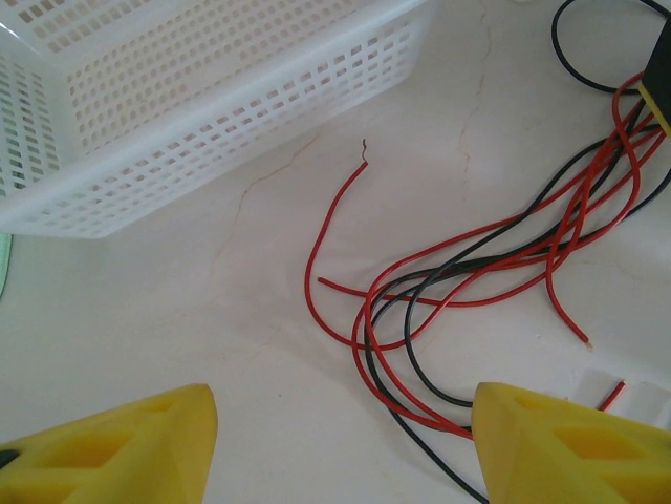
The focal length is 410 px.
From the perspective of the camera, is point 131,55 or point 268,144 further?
point 131,55

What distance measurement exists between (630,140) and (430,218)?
5.24 inches

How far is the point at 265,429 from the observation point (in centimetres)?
24.7

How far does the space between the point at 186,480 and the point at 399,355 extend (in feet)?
0.590

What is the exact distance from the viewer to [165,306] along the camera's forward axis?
286mm

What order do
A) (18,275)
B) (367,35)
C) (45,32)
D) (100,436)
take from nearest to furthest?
(100,436)
(367,35)
(18,275)
(45,32)

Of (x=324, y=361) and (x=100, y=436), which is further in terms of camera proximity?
(x=324, y=361)

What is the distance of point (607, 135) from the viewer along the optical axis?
0.855 feet

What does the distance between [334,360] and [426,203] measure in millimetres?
117

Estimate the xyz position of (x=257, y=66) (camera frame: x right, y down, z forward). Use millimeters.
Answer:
(-38, -89, 198)

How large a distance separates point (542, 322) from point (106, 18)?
1.398 feet

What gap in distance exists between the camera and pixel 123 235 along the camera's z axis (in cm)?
31.1

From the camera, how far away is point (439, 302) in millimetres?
247

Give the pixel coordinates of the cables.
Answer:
(462,252)

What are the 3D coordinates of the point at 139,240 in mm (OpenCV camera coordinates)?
(-147, -8, 307)

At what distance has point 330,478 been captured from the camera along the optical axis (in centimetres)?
23.2

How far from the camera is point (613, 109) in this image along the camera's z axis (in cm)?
26.0

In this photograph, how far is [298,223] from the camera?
28.6 centimetres
